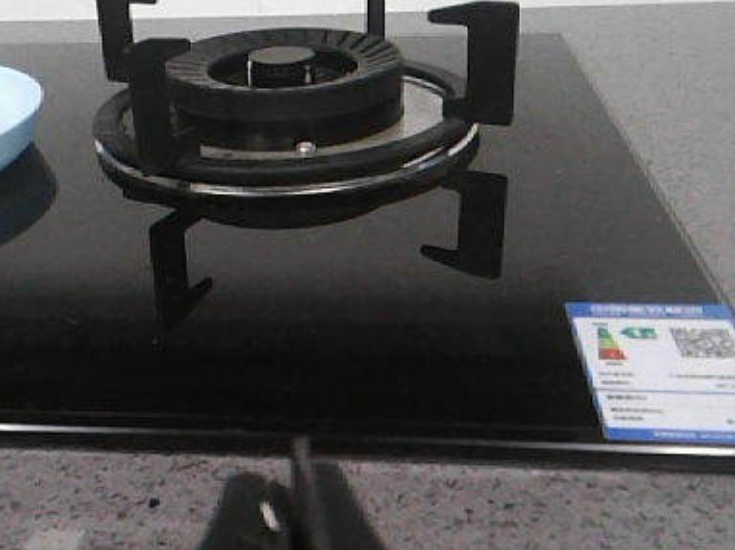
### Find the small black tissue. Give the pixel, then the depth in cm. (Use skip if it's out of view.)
skip

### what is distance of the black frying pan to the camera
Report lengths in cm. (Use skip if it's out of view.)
skip

### How far away does the blue label sit from the point where this was shot? Report lengths in cm. (Use skip if it's out of view.)
26.2 cm.

### what is distance between the point at 89,389 and the point at 639,435
Report lengths in cm.
14.1 cm.

### What depth does the camera see the point at 258,385 at? Report lengths in cm.
25.4 cm.

